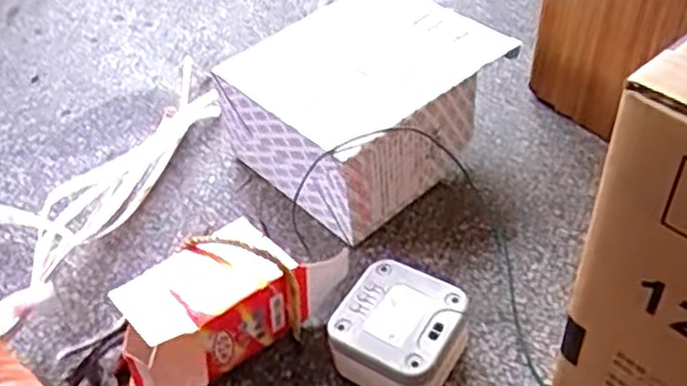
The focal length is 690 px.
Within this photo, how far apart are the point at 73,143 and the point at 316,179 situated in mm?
259

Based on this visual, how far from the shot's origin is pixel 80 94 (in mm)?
679

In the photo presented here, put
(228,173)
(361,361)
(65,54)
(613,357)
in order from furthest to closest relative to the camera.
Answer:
1. (65,54)
2. (228,173)
3. (361,361)
4. (613,357)

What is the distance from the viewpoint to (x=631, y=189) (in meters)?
0.29

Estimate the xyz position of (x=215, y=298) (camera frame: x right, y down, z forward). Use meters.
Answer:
(-0.077, 0.063, 0.419)

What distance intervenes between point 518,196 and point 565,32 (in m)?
0.15

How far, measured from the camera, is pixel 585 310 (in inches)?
13.78

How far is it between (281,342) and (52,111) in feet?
1.16

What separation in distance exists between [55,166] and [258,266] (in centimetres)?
27.8

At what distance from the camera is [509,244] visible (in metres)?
0.51

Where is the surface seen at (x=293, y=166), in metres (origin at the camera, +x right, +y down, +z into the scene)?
(-0.038, -0.020, 0.523)

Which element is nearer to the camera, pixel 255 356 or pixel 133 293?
pixel 133 293

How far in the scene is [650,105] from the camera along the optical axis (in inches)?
9.95

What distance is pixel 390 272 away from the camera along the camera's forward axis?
44.5 cm

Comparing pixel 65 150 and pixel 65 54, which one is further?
pixel 65 54

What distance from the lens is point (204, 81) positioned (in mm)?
674

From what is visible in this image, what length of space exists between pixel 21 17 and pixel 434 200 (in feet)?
1.76

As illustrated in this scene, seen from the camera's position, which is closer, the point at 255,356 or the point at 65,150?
the point at 255,356

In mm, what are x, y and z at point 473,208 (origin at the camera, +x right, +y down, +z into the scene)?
(102, 12, 538)

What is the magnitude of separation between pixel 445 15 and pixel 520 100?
0.371ft

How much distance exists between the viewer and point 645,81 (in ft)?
0.84

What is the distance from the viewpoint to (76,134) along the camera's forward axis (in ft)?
2.09

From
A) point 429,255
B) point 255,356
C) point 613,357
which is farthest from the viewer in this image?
point 429,255
